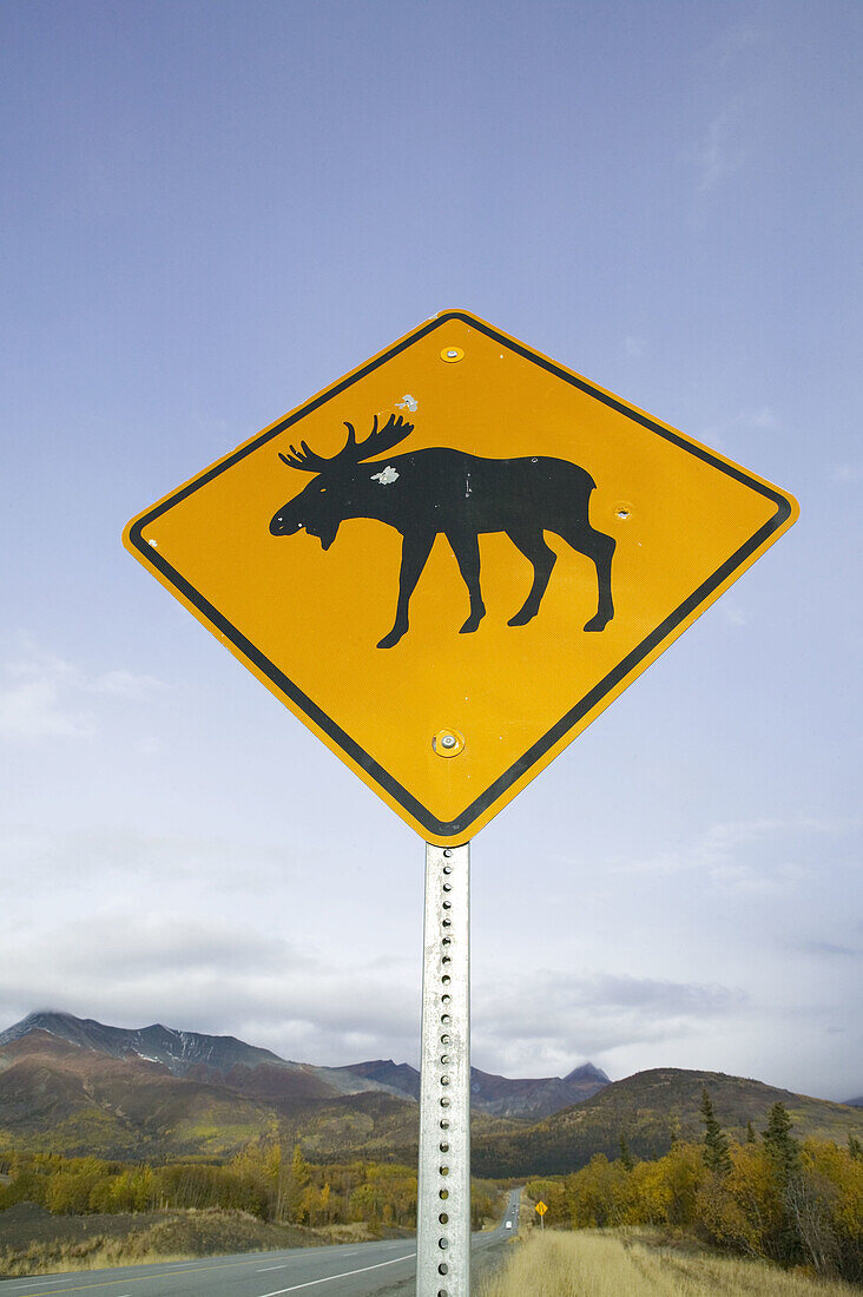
Question: Determine the distance from the spot at [180, 571] to the yellow diamond road sign at [458, 560]. Report lengths in cm.
Answer: 43 centimeters.

Question: Is distance camera to the yellow diamond road sign at [458, 560] smaller than 100 centimeters?
Answer: No.

Question: camera to the spot at [301, 680] distance pls
Report lengths in cm.
Answer: 117 centimeters.

Question: Guess how far the spot at [388, 496] is from the lens. Report lengths in cm.
Answer: 131 centimeters.

Question: Guess how far the spot at [180, 571] is from the lens. Report lengths in cm.
Answer: 131 centimeters.

Question: Work out how far the spot at [386, 660] is from the camera's viewpoint. Report lengths in cm.
Answer: 116 centimeters.

